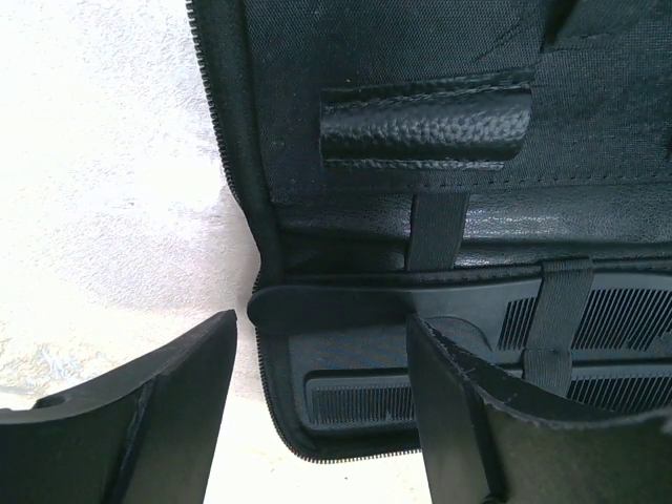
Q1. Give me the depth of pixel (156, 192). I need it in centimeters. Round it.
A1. 14 cm

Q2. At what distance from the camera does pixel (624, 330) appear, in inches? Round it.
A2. 6 in

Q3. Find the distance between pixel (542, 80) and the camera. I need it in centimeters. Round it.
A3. 10 cm

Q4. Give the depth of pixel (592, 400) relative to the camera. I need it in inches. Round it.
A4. 7 in

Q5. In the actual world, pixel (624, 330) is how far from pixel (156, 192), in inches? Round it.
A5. 7 in

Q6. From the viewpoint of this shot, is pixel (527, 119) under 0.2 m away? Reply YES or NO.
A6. YES

